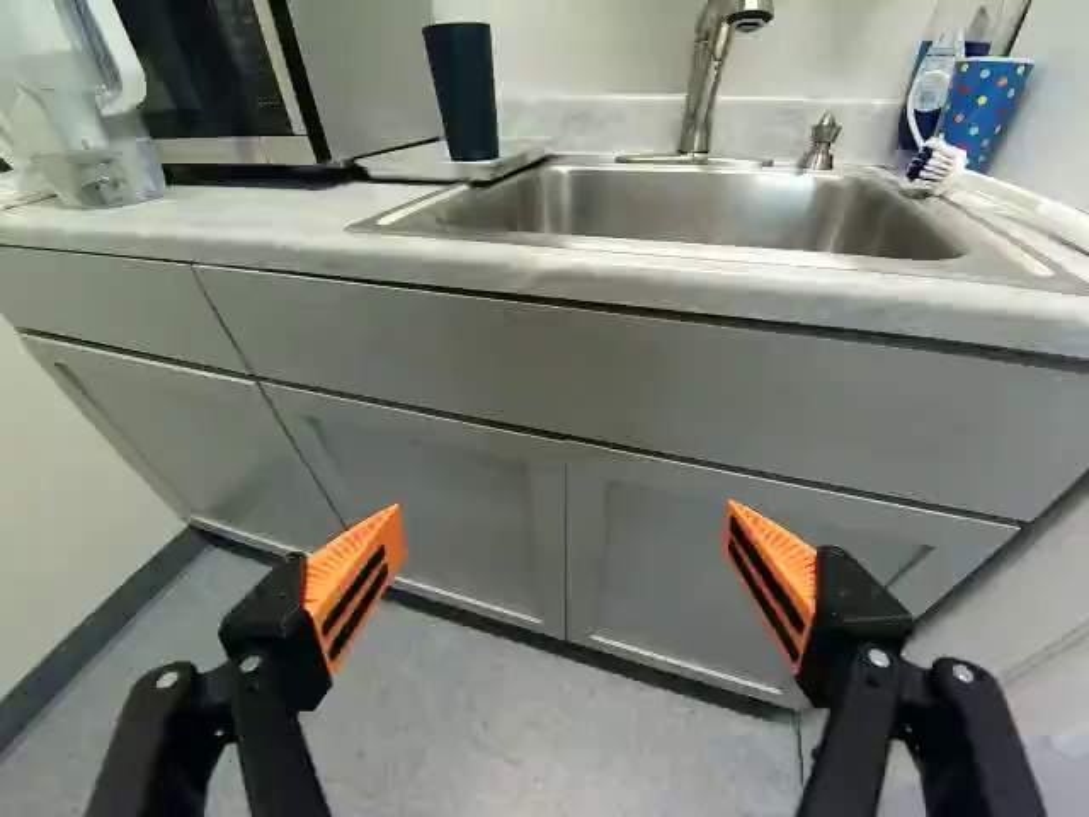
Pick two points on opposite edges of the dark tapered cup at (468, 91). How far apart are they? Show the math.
True span ≈ 7.7 cm
Edge pixels: (435, 94), (493, 90)
Span in the image = √((493 − 435)² + (94 − 90)²) = 58 px
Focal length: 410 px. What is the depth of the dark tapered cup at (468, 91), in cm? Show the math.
Depth = focal length × true span ÷ span in the image = 410 × 7.7 ÷ 58 = 54.4 cm
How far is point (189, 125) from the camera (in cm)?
57.9
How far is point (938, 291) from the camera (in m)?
0.282
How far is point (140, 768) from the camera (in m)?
0.081
